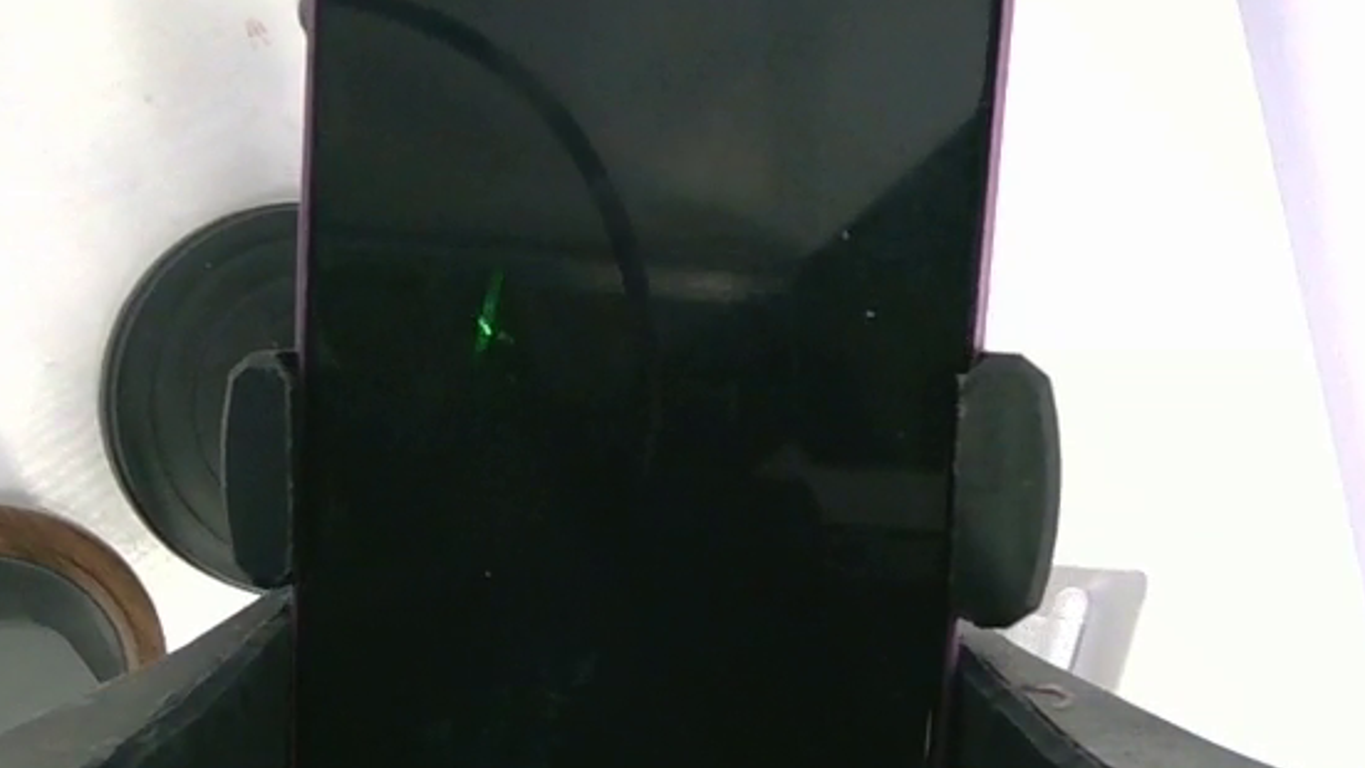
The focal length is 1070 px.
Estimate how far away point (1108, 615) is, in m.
0.32
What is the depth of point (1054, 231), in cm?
45.4
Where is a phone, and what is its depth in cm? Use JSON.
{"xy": [657, 53], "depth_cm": 10.5}
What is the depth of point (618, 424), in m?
0.11
